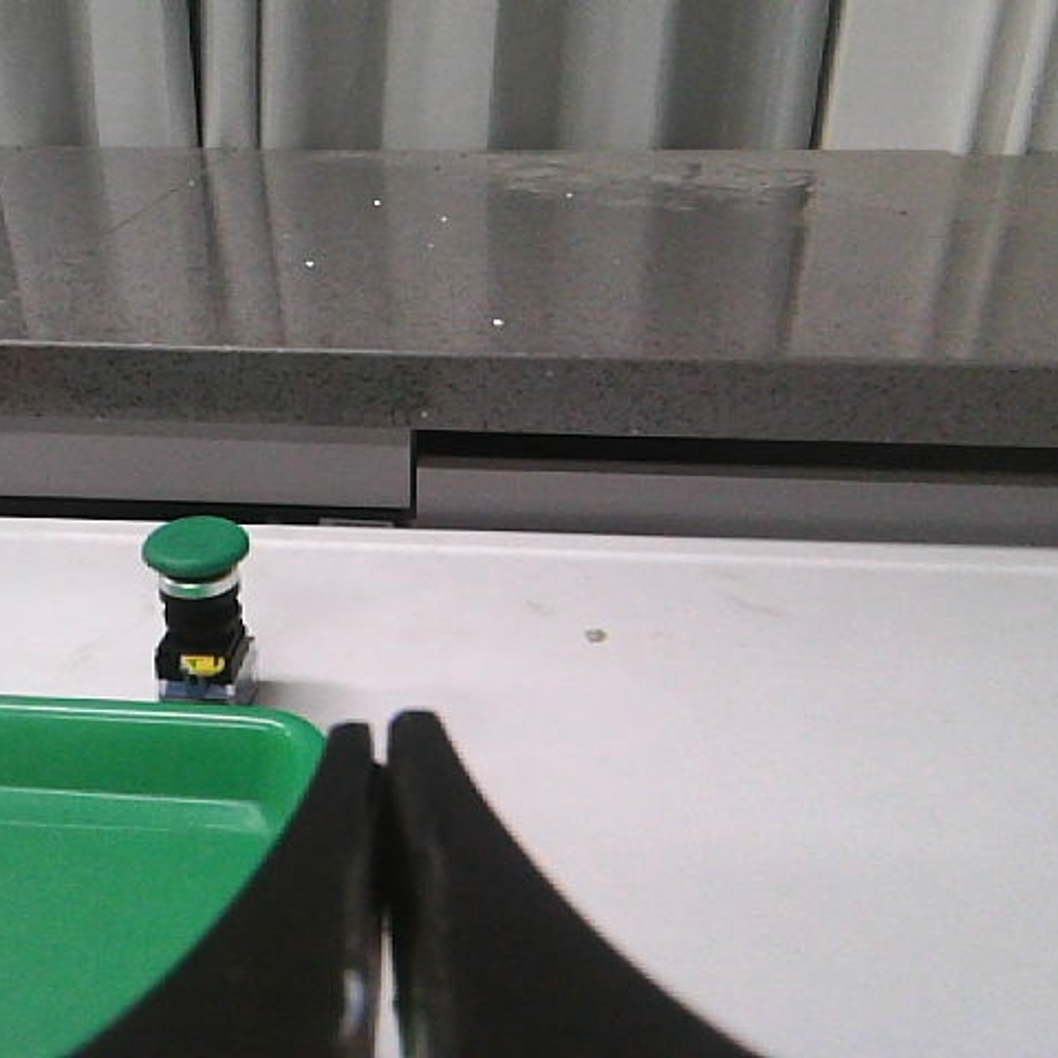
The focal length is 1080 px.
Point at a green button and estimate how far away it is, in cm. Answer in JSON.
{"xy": [192, 549], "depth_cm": 38.5}
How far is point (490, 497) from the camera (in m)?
0.557
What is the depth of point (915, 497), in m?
0.536
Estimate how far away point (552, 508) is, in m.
0.556
